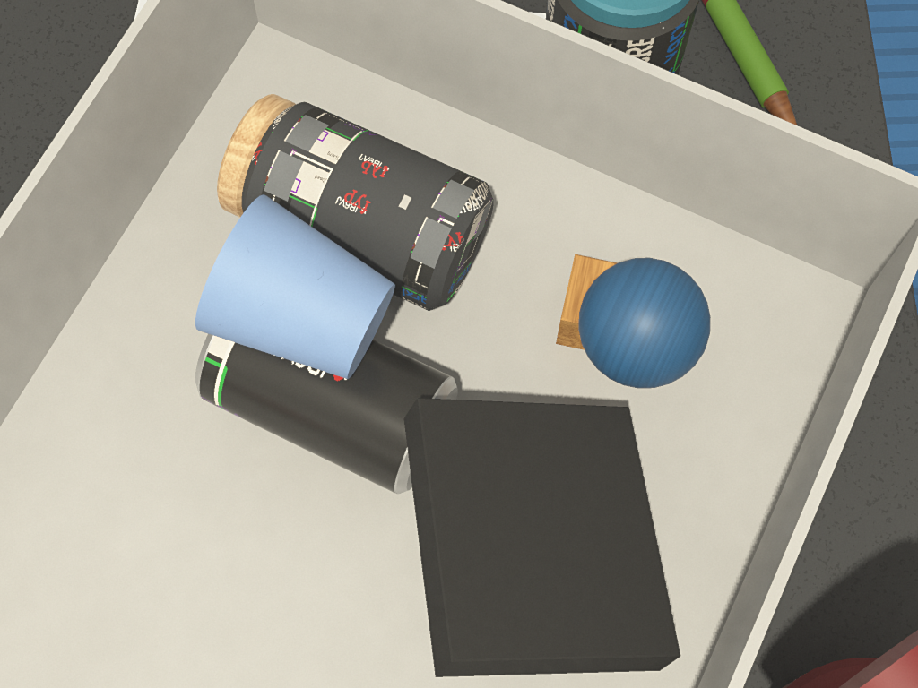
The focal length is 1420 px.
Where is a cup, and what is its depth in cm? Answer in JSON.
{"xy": [292, 293], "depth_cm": 65.6}
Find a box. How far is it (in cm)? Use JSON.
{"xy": [536, 539], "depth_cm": 65.8}
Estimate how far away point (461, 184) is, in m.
0.736
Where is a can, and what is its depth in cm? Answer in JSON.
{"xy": [326, 403], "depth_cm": 70.2}
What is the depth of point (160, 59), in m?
0.750
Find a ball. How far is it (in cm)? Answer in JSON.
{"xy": [645, 322], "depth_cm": 67.8}
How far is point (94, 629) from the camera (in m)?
0.725
